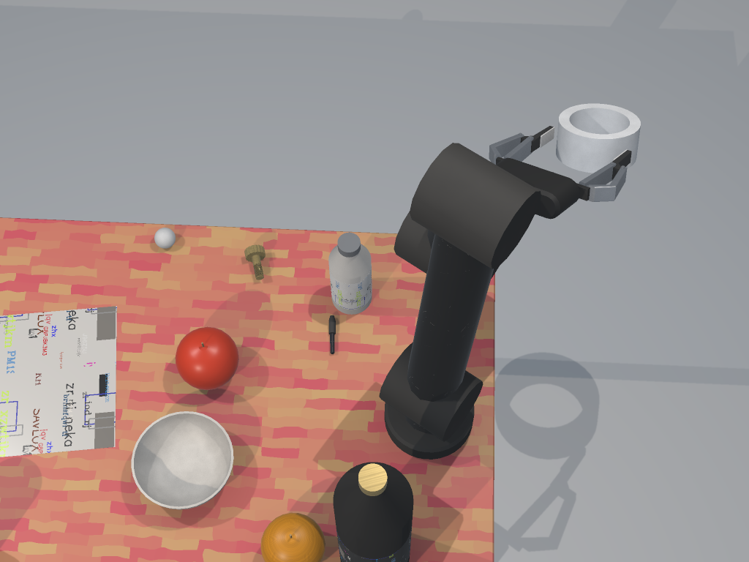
measured depth of the bolt @ 256,257: 1.67 m
depth at pixel 170,557: 1.49 m
depth reading for the bowl @ 182,460: 1.55 m
nearer of the bottle @ 374,514 and pixel 614,533: the bottle @ 374,514
estimated depth of pixel 529,170: 1.40 m
farthest of pixel 624,45 and pixel 497,415: pixel 624,45
d(the bottle @ 374,514, the bowl @ 182,460): 0.40 m
depth reading for pixel 179,421: 1.55 m
